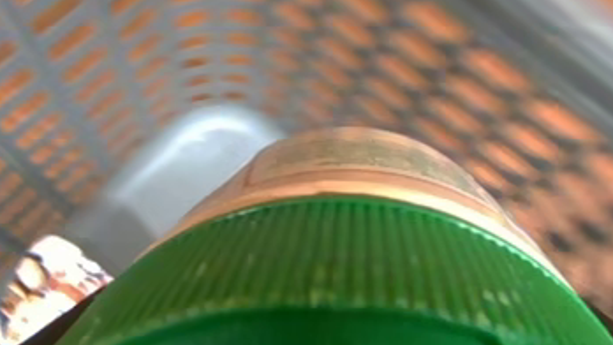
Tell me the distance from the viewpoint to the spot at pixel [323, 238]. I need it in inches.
2.7 in

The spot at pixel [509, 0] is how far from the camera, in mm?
215 mm

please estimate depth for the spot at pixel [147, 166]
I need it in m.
0.423 m

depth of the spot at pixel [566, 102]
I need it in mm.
232 mm

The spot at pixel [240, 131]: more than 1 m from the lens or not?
No

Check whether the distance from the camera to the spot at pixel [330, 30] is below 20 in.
Yes

